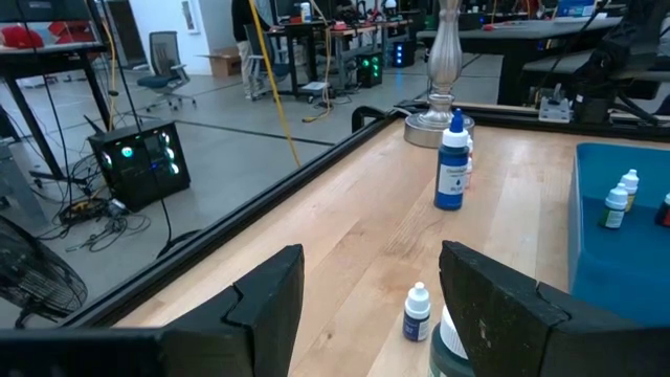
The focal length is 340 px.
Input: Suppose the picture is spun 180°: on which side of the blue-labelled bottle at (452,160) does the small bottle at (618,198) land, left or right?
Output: Left.
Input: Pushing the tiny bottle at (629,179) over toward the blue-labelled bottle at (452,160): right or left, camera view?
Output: Left.
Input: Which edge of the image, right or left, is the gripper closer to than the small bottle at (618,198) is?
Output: Left.
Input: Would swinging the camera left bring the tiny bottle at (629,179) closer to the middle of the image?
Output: No.
